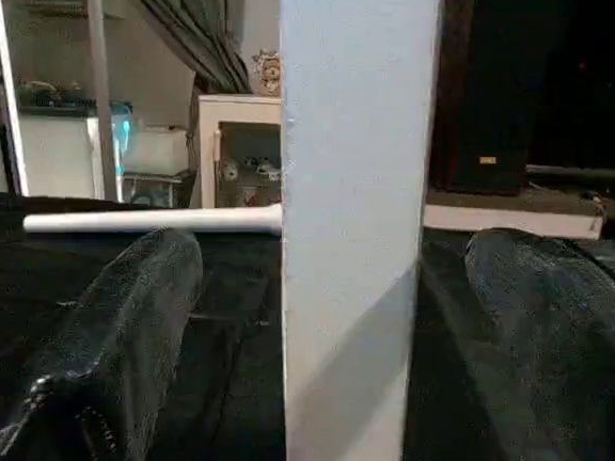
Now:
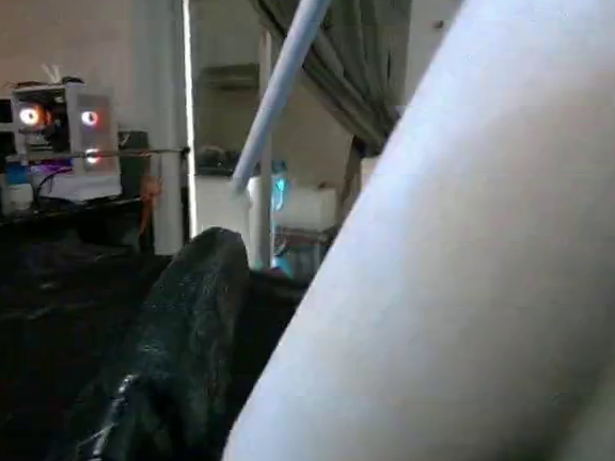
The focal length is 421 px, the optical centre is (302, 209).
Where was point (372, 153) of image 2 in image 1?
[216, 90]
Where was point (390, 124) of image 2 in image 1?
[230, 62]
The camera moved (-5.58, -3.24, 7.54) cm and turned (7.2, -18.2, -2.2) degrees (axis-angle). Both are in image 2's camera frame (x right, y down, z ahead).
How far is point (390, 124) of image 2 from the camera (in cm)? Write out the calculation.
Same point in image 1: (230, 62)
Lens distortion: small
Corrected for the turn = (230, 62) rotated by (-7.2, 18.2, 2.2) degrees = (370, 120)
Disparity in x = 370 − 390 = -20 px
Pixels from centre = 370 − 302 = 68 px
Depth = (focal length × move right − pixels from centre × move ahead) ÷ disparity = (421 × (-5.58) − 68 × 7.54) ÷ (-20) = (-2349.18 − 512.72) ÷ (-20) = -2861.9 ÷ (-20) = 143.1 cm
